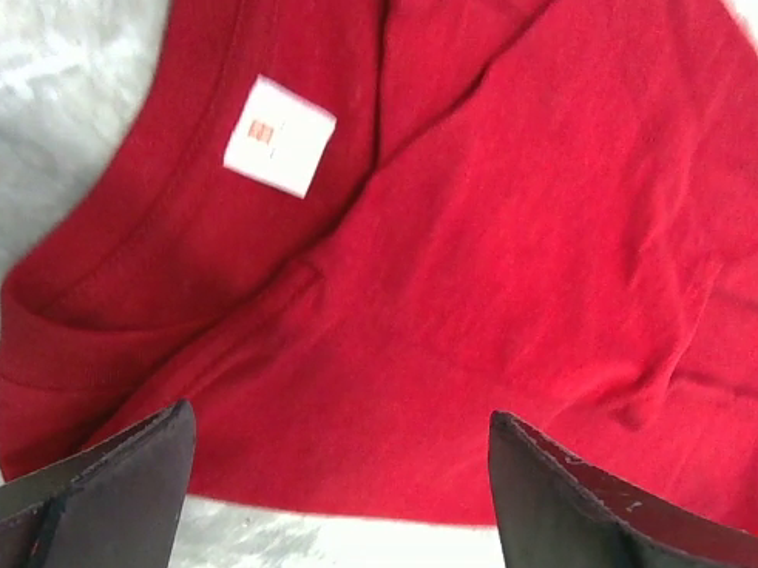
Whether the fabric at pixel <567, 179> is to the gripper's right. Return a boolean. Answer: True
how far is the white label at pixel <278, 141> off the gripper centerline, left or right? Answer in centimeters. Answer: 2 cm left
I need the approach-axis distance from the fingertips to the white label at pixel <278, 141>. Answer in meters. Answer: 0.08 m
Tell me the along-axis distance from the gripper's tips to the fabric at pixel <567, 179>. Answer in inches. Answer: 5 in
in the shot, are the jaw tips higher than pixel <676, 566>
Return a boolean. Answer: True
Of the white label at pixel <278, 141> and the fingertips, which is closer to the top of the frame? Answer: The white label at pixel <278, 141>
